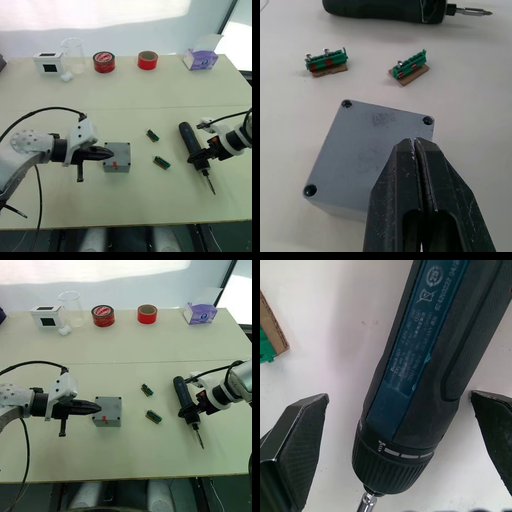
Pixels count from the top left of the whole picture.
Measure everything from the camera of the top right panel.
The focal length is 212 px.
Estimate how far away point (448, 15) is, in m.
0.30
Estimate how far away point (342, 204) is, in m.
0.11
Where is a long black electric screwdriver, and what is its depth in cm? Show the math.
Location: (381, 7)
Endpoints: (328, 11), (490, 11)
Span in pixels = 490 - 328 = 162 px
Physical span ~ 22.3 cm
Distance from the camera = focal length * physical span / span in pixels = 212 * 22.3 / 162 = 29.2 cm
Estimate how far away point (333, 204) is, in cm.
11.4
